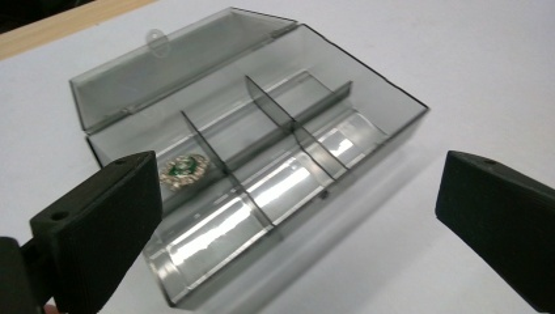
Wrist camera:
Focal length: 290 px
| depth reading for the spot at (126, 68) | 27.7 cm |
| the spot at (96, 96) depth (from camera) | 25.5 cm |
| the spot at (138, 55) camera depth | 28.8 cm |
| camera depth of the spot at (174, 250) | 18.1 cm |
| measured distance the spot at (126, 68) to the spot at (96, 96) | 4.1 cm |
| the spot at (261, 123) or the spot at (241, 189) in front | the spot at (241, 189) |
| the spot at (499, 107) range from camera | 23.3 cm |
| the spot at (499, 107) / the spot at (138, 55) distance | 33.6 cm |
